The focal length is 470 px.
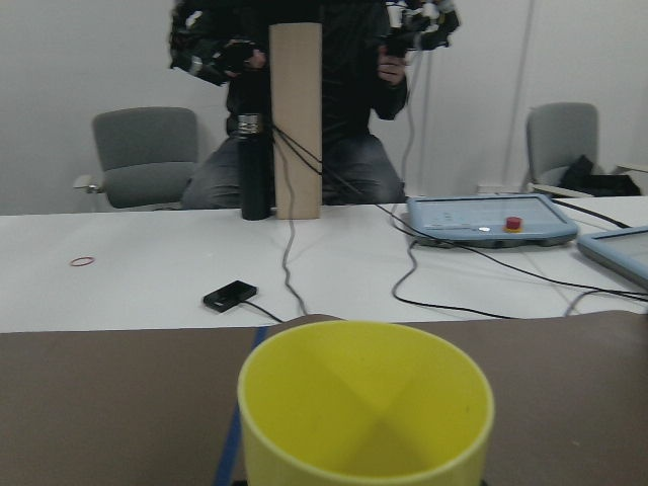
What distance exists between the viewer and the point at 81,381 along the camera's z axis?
384mm

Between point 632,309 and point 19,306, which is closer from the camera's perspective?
point 632,309

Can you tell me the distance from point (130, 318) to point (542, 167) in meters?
1.554

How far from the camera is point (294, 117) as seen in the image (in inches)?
36.90

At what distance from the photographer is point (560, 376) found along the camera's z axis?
0.370 meters

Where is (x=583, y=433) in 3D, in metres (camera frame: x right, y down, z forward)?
(0.175, 0.128, 0.316)

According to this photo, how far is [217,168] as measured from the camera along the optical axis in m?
1.162

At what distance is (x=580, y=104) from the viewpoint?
1.781m

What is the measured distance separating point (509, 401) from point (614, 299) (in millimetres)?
430

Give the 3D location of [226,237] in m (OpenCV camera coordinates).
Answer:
(-0.196, -0.015, 0.942)

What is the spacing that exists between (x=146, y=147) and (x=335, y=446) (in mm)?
1889

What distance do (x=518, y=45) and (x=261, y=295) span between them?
1926 millimetres

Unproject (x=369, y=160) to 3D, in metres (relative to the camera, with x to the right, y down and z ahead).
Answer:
(0.112, -0.211, 1.170)

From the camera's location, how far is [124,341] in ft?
1.422

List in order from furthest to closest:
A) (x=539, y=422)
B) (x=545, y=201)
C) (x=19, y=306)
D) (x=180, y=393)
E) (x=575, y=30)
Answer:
(x=575, y=30) > (x=545, y=201) > (x=19, y=306) > (x=180, y=393) > (x=539, y=422)

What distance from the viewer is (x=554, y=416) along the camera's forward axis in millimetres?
332

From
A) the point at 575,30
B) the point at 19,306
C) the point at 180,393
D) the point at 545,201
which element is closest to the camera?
the point at 180,393

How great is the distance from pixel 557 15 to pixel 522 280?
1.816 meters

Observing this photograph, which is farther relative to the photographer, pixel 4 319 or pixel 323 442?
pixel 4 319

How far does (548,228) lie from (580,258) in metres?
0.079

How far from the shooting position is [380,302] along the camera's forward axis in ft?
2.268

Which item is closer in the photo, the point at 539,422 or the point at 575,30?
the point at 539,422

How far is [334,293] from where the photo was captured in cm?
72.2
